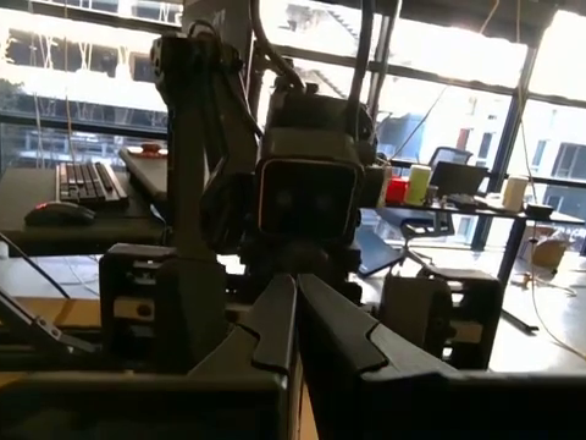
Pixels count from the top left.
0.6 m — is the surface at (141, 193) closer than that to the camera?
No
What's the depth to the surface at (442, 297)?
0.17 m
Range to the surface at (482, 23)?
3.64 m
